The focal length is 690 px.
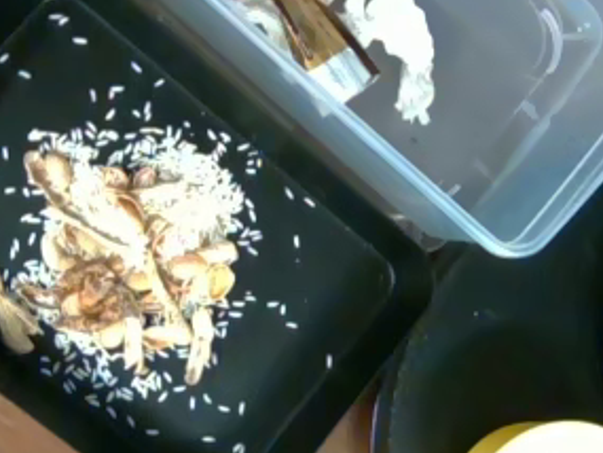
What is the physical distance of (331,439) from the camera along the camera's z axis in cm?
38.8

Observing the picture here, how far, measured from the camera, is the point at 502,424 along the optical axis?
40.4 centimetres

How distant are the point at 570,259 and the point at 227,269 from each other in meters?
0.21

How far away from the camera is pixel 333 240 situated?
392 mm

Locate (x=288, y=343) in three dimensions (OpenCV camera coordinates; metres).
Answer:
(-0.007, 0.066, 0.384)

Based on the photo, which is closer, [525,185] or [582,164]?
[582,164]

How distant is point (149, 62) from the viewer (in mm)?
376

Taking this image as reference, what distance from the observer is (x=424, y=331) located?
1.300 ft

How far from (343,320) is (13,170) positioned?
196 mm

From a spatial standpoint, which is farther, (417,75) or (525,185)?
(417,75)

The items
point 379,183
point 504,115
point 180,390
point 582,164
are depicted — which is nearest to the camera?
point 582,164

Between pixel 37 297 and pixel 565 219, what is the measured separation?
0.866 ft

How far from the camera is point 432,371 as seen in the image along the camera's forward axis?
1.306ft

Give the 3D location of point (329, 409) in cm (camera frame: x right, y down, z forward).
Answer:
(1.5, 10.0, 37.3)

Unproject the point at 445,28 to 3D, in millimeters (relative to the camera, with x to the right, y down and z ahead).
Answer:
(85, -116, 409)

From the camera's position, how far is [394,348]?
1.229ft

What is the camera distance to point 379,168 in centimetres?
31.7

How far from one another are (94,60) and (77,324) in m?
0.14

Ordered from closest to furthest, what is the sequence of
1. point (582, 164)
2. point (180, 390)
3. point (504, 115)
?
point (582, 164) < point (180, 390) < point (504, 115)

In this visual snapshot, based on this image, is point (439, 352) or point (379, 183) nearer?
point (379, 183)

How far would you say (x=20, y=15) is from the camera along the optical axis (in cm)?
36.2

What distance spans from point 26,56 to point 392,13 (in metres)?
0.20

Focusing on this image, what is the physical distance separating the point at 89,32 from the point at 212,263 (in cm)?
14.1
